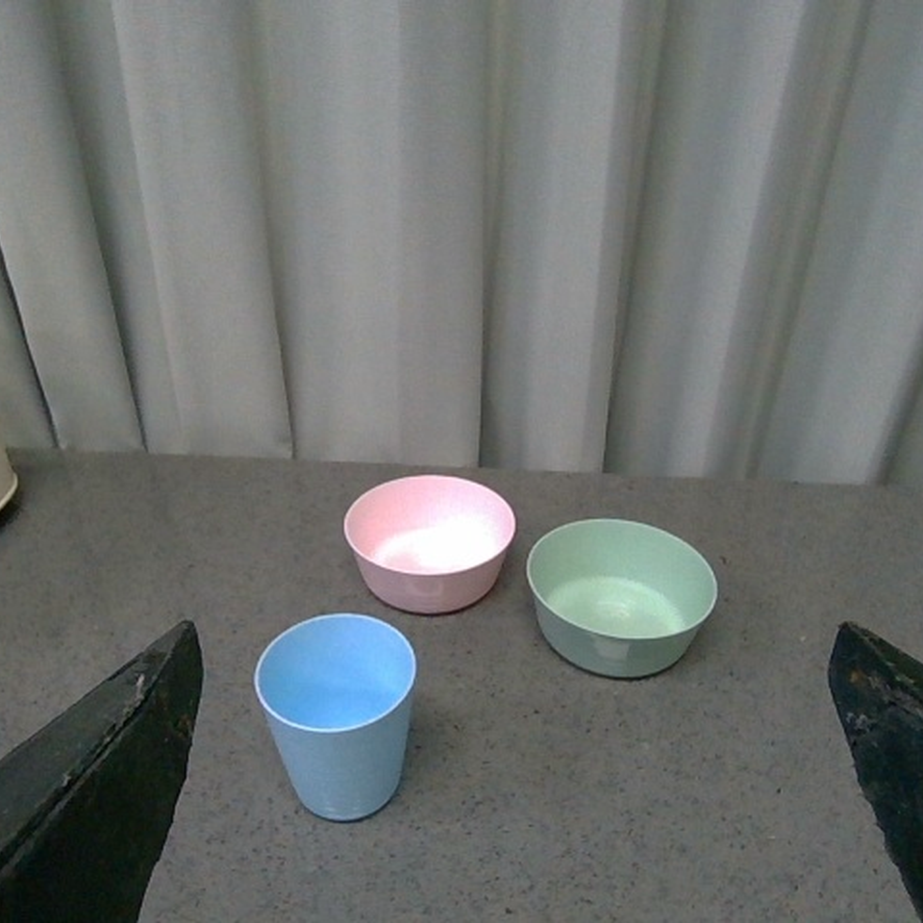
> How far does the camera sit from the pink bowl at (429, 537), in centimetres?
approximately 58.6cm
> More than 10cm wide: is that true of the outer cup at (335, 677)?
nope
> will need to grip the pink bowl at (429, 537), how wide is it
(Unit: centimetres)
approximately 11.2cm
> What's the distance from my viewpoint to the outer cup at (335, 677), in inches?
approximately 16.2in
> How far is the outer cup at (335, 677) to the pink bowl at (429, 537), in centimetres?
approximately 19.1cm
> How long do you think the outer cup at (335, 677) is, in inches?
approximately 4.0in
